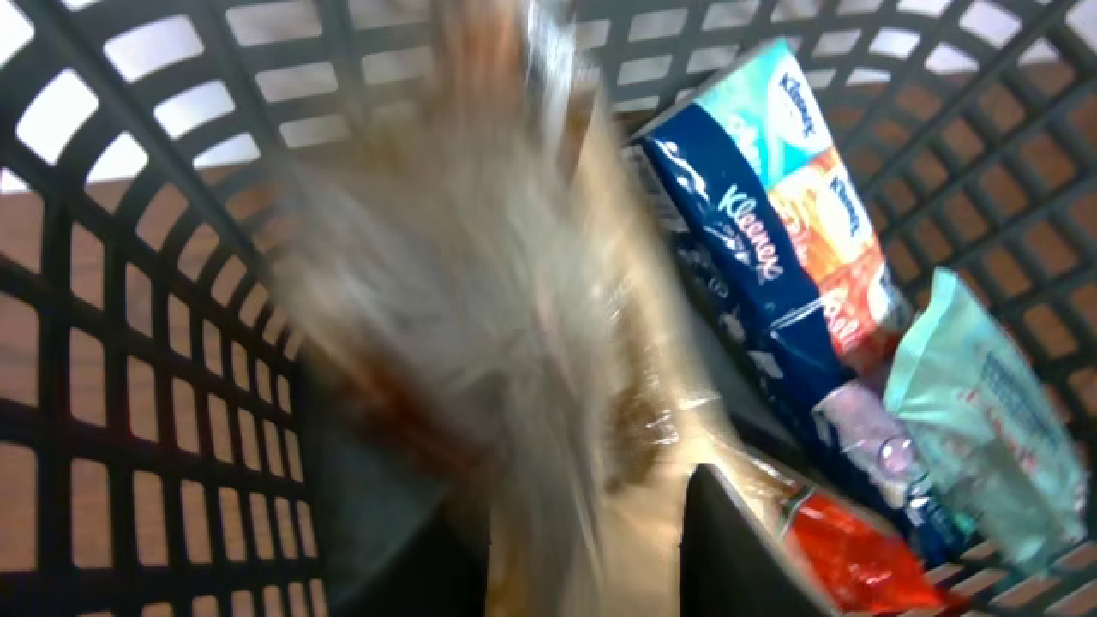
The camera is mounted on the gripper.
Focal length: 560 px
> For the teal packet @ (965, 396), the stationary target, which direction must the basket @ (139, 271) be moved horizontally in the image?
Right
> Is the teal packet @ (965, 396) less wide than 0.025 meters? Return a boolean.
False
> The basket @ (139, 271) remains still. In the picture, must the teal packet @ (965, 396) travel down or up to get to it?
Up
